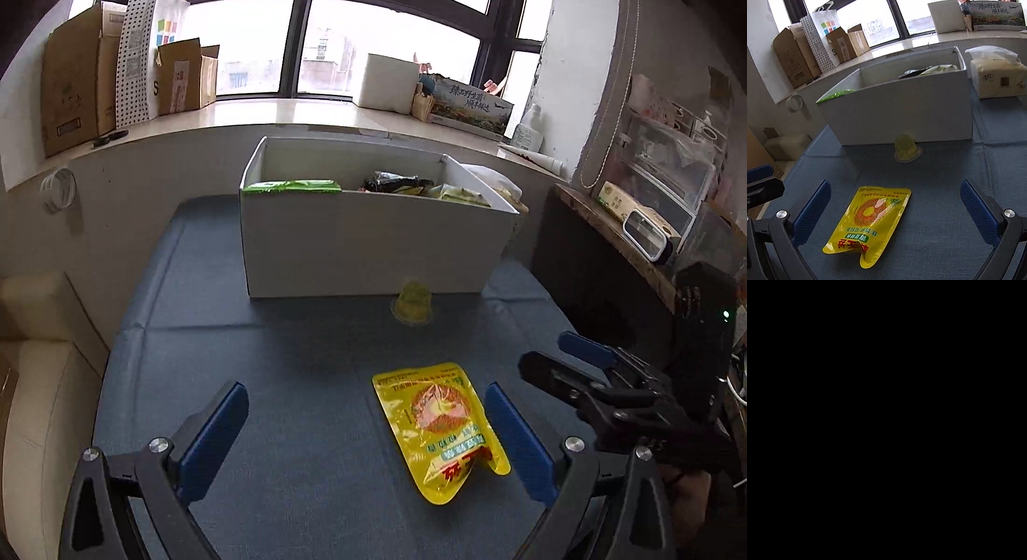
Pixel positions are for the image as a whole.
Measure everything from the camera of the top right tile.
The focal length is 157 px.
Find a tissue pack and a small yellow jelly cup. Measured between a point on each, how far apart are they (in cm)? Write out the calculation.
Tissue pack: at (998, 77), depth ≈ 26.9 cm
Small yellow jelly cup: at (905, 149), depth ≈ 25.2 cm
Gap across the image ≈ 26.1 cm
Depth gap = 26.9 − 25.2 = 1.7 cm
Distance = √(gap across the image² + depth gap²) = √(26.1² + 1.7²) = 26.2 cm
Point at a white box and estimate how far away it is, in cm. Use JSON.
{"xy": [901, 114], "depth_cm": 25.0}
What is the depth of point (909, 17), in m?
0.784
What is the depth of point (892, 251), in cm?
14.6
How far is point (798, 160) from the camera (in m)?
0.373
